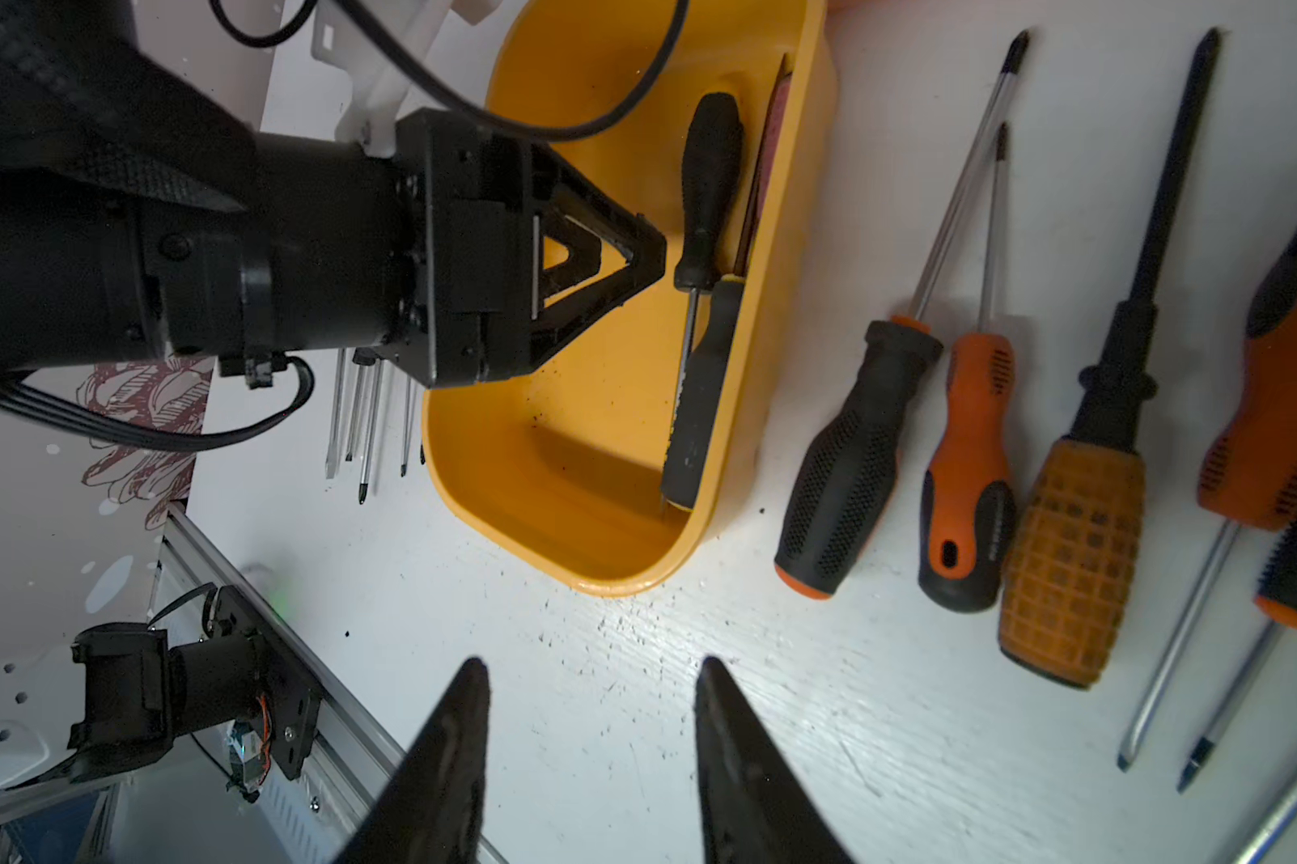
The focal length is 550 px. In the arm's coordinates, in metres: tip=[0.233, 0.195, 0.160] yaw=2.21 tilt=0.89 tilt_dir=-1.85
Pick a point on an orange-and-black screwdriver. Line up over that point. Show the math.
Orange-and-black screwdriver: at (966, 491)
Spot straight below the gripper: (799, 590)
Error right in the image ≈ 0.052 m
Error up in the image ≈ 0.032 m
Image right, in the arm's axes = (cos(yaw), sin(yaw)) = (cos(2.21), sin(2.21)) = (-0.597, 0.803)
Image up, in the arm's axes = (-sin(yaw), cos(yaw)) = (-0.803, -0.597)
Move = error right × image right + error up × image up = 0.052 × (-0.597, 0.803) + 0.032 × (-0.803, -0.597) = (-0.057, 0.023) m
New position = tip + move = (0.233, 0.195) + (-0.057, 0.023) = (0.176, 0.218) m
Distance to move = √((-0.057)² + 0.023²) = 0.061 m
Lined up to begin with (within 0.02 m)? 0.061 ≥ 0.02, so no
